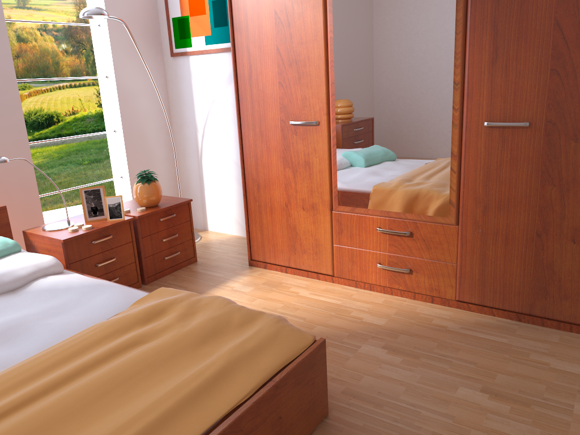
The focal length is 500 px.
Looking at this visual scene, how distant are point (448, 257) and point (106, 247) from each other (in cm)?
179

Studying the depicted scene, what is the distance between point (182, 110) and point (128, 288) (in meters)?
1.99

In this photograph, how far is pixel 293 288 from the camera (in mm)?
2822

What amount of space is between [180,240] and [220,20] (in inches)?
59.3

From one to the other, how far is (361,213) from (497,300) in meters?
0.78

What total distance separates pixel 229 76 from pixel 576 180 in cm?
230

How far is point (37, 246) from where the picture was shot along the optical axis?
2.65 metres

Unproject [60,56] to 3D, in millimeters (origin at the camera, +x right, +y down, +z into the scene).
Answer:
(-2237, -1564, 4892)

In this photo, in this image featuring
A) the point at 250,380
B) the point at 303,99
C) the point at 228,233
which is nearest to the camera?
the point at 250,380

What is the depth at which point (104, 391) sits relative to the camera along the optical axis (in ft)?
4.58

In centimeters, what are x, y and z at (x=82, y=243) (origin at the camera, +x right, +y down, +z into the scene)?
(-108, 14, 260)

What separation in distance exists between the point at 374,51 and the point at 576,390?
1.65m

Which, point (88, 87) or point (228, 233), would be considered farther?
point (88, 87)

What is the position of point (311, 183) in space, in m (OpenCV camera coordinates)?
(0.12, -0.19, 2.77)

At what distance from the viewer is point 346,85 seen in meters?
2.50

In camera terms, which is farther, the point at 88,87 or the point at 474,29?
the point at 88,87

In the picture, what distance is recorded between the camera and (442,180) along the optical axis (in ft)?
7.72

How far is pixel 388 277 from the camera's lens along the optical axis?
2661mm

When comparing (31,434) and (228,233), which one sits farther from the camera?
(228,233)

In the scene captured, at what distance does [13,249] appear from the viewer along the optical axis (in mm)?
2396

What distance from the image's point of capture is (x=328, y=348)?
219 cm

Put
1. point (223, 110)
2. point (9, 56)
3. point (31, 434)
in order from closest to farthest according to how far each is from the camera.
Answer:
point (31, 434)
point (9, 56)
point (223, 110)

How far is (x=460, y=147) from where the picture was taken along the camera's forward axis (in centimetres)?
228
